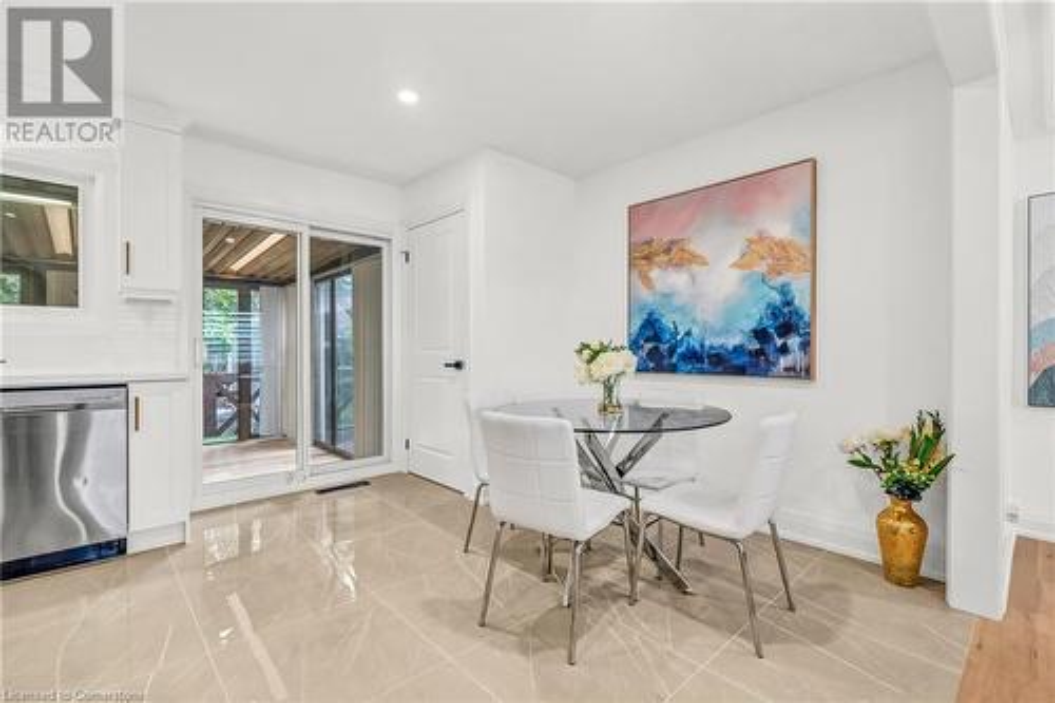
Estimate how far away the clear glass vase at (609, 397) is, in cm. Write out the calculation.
Edges: (610, 376), (610, 414)
Real size ≈ 21.0 cm
Size in pixels = 414 - 376 = 38 px
Focal length ≈ 490 px
Depth = focal length × real size / size in pixels = 490 × 21.0 / 38 = 270.8 cm
